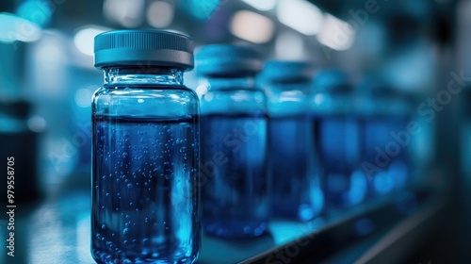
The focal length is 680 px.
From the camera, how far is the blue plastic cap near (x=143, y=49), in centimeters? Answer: Somewhere near 16.8cm.
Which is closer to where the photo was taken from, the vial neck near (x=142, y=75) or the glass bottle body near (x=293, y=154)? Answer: It's the vial neck.
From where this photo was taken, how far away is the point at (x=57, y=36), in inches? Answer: 10.7in from the camera.
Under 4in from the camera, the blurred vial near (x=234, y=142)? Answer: no
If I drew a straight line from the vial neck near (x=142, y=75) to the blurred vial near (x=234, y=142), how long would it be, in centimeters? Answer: Best guess: 4.6cm.
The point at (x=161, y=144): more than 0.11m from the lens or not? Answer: yes
